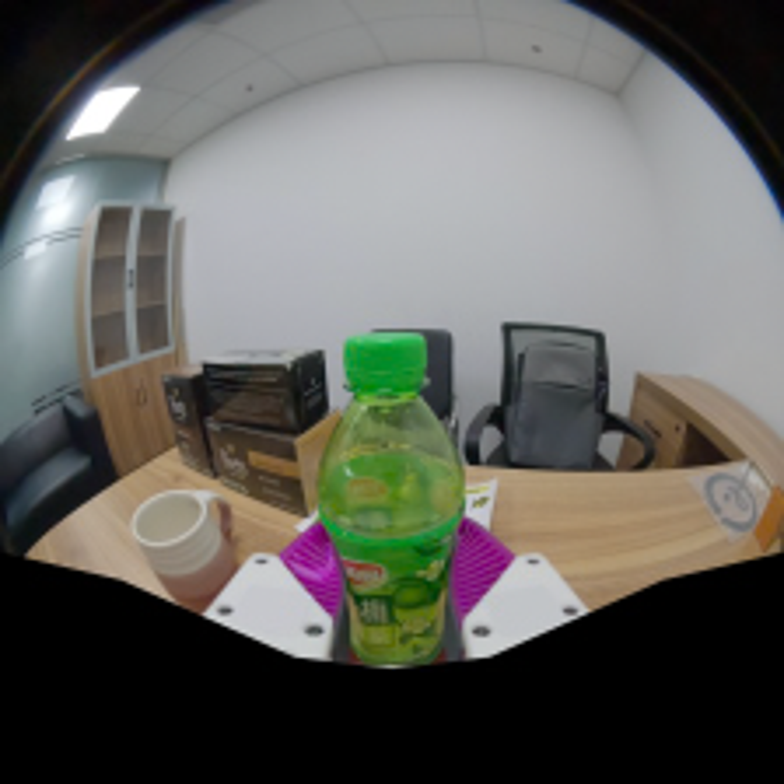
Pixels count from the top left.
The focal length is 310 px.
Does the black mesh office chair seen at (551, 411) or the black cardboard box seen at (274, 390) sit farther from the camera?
black mesh office chair
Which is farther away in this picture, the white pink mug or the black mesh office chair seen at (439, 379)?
black mesh office chair
